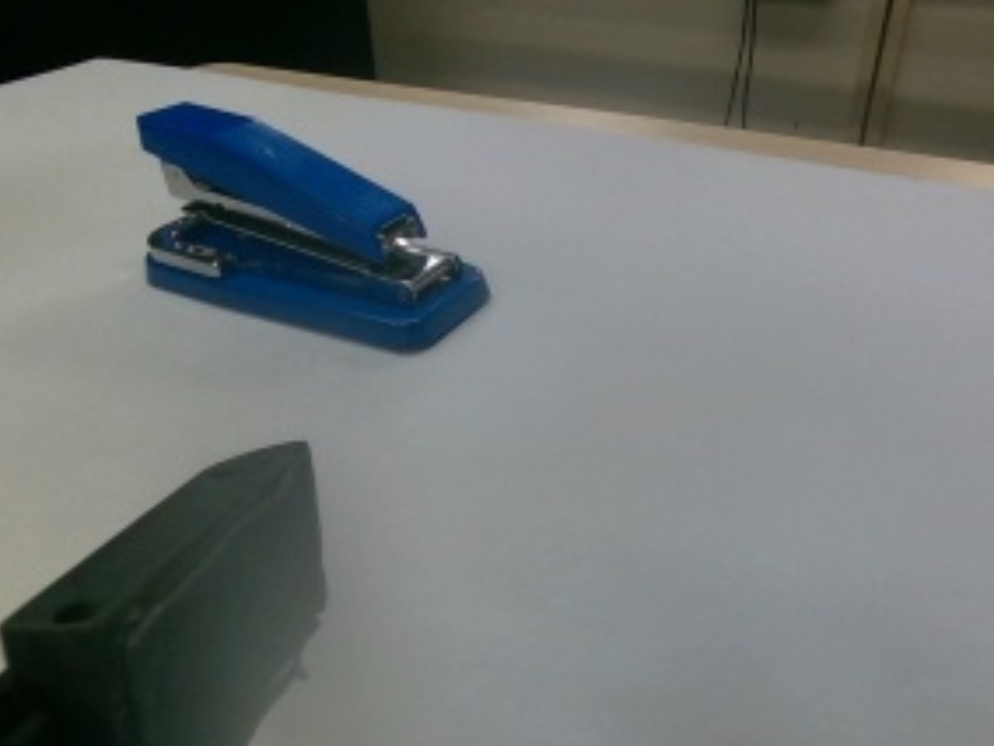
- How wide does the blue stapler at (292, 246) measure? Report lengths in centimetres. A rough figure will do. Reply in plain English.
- The true width of the blue stapler at (292, 246) is 6 cm.
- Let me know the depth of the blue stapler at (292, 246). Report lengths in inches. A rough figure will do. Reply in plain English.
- The estimated depth of the blue stapler at (292, 246) from the camera is 10 in.
